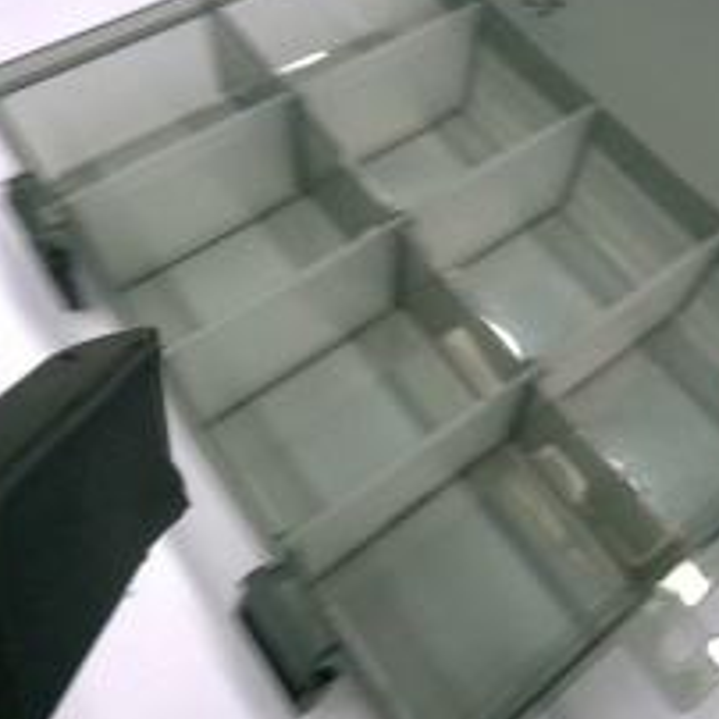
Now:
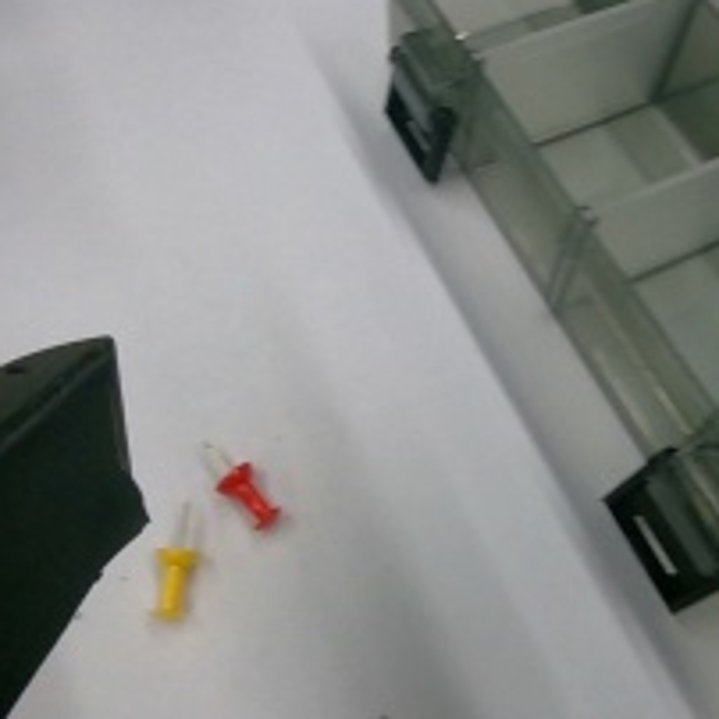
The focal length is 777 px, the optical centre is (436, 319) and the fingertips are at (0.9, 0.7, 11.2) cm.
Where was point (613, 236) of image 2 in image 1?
[203, 366]
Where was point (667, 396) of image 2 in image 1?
[250, 523]
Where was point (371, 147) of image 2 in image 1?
[20, 279]
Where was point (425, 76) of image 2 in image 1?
[33, 219]
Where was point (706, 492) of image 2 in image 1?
[288, 610]
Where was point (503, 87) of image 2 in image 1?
[95, 227]
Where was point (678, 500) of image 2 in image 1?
[273, 616]
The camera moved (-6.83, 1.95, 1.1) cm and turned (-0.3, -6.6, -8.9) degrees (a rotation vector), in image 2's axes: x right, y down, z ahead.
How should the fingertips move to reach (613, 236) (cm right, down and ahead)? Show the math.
Match in image 1: (203, 366)
Lens distortion: small
Without the rotation = (203, 366) rotated by (0.3, 6.6, 8.9) degrees = (293, 332)
Disparity in x = 293 − 613 = -320 px
Pixels from centre = 293 − 436 = -143 px
Depth = (focal length × move right − pixels from centre × move ahead) ÷ disparity = (777 × (-6.83) − (-143) × 1.1) ÷ (-320) = (-5306.91 − (-157.3)) ÷ (-320) = -5149.61 ÷ (-320) = 16.1 cm
Right of the camera = (x − centre x) × depth ÷ focal length = (613 − 436) × 16.1 ÷ 777 = 3.7 cm
Down from the camera = (y − centre y) × depth ÷ focal length = (236 − 319) × 16.1 ÷ 777 = -1.7 cm
Offset = (right, down, depth) − fingertips = (3.7, -1.7, 16.1) − (0.9, 0.7, 11.2) = (2.8, -2.4, 4.9) cm
Would the fingertips close on that exact spot? no
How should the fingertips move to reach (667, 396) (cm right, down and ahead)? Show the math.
Match in image 1: (250, 523)
Lens distortion: small
Without the rotation = (250, 523) rotated by (0.3, 6.6, 8.9) degrees = (314, 490)
Disparity in x = 314 − 667 = -353 px
Pixels from centre = 314 − 436 = -122 px
Depth = (focal length × move right − pixels from centre × move ahead) ÷ disparity = (777 × (-6.83) − (-122) × 1.1) ÷ (-353) = (-5306.91 − (-134.2)) ÷ (-353) = -5172.71 ÷ (-353) = 14.7 cm
Right of the camera = (x − centre x) × depth ÷ focal length = (667 − 436) × 14.7 ÷ 777 = 4.4 cm
Down from the camera = (y − centre y) × depth ÷ focal length = (396 − 319) × 14.7 ÷ 777 = 1.5 cm
Offset = (right, down, depth) − fingertips = (4.4, 1.5, 14.7) − (0.9, 0.7, 11.2) = (3.5, 0.8, 3.5) cm
Would the fingertips close on that exact spot? no
